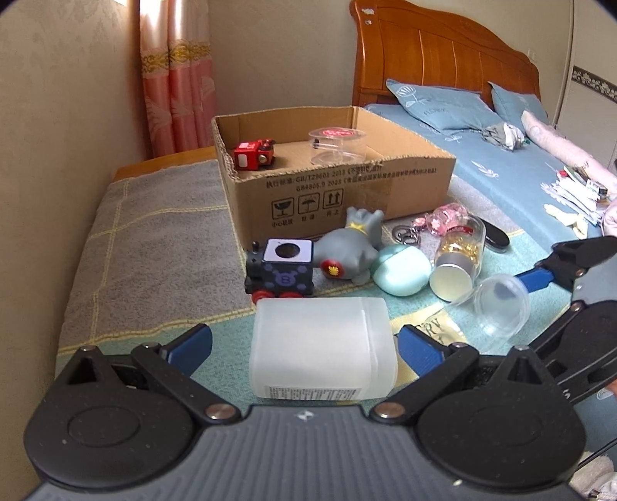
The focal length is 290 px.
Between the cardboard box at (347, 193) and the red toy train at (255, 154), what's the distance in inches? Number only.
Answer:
6.0
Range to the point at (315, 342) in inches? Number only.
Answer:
6.1
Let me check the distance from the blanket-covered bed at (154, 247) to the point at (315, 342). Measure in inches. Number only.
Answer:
8.0
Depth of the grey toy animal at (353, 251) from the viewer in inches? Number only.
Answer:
8.5
